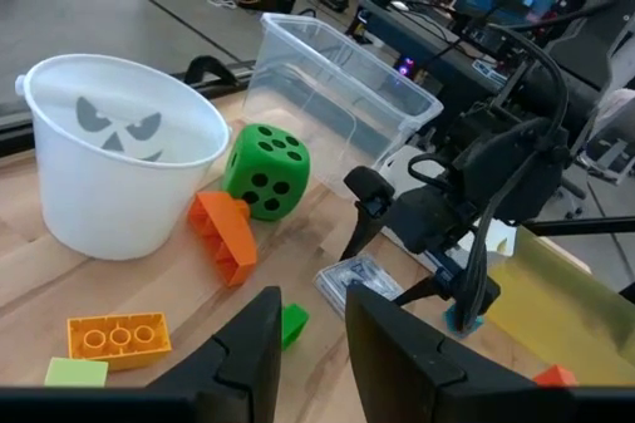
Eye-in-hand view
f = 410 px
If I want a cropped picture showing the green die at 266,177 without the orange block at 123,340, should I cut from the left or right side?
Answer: left
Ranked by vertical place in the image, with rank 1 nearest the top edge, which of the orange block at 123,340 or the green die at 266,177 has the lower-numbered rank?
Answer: the green die
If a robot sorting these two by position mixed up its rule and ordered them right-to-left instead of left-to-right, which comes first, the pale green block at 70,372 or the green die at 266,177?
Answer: the green die
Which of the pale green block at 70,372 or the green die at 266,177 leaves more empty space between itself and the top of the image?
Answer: the pale green block
